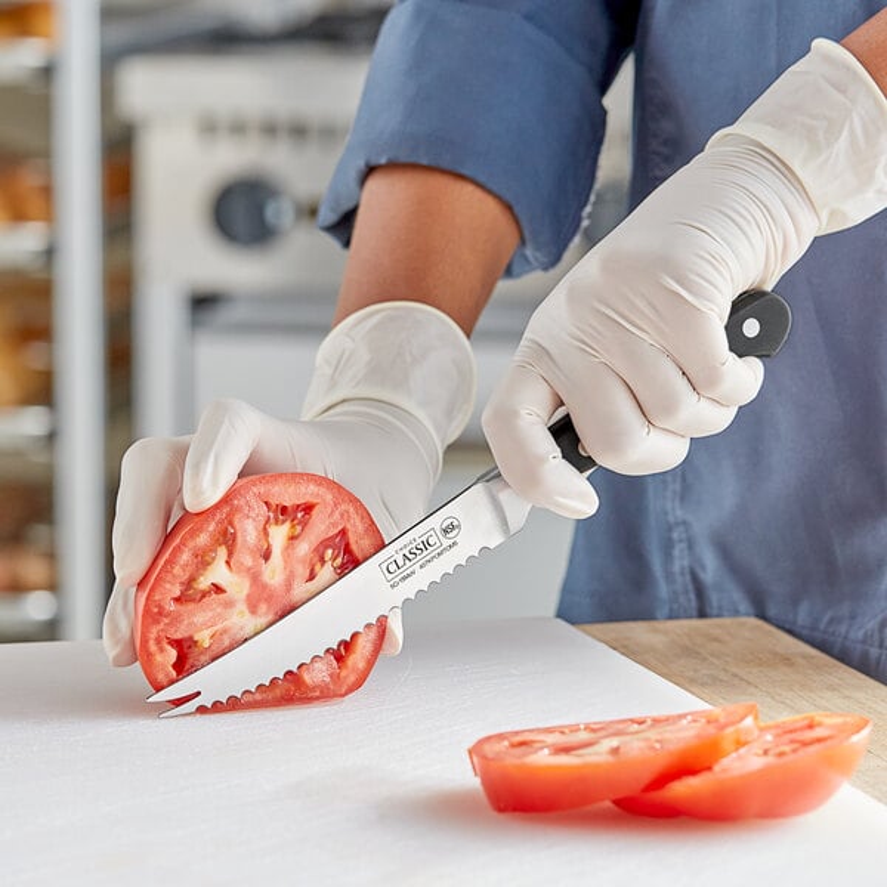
Tell me how wide the white latex glove seen at (336, 438) is. Use centimetres. Number only.
10.0
Which one is physically bigger: the knife, or the tomato seen at (605, 756)?
knife
Please estimate how far the white latex glove seen at (336, 438) lies from the knife seen at (423, 552). Use centimetres. Number only.
7.1
How far is it from the knife handle seen at (744, 340) over to the tomato seen at (605, 756)? Use centimetres. Number only.
16.4
depth from camera for the tomato seen at (605, 756)
Use centimetres. Number only.
67.2
